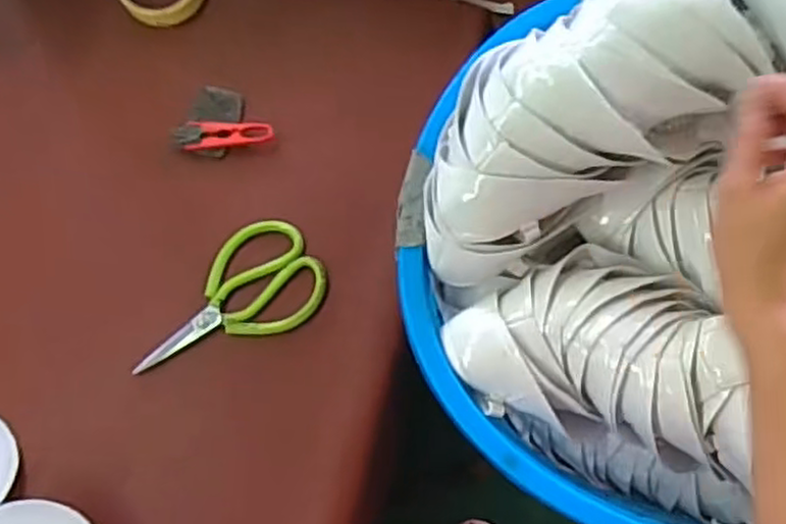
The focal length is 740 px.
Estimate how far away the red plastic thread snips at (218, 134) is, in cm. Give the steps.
Edge pixels: (173, 136), (274, 136)
Actual size ≈ 9.5 cm
Size in the image = 274 - 173 = 101 px
Depth = focal length × actual size / size in the image = 740 × 9.5 / 101 = 69.6 cm
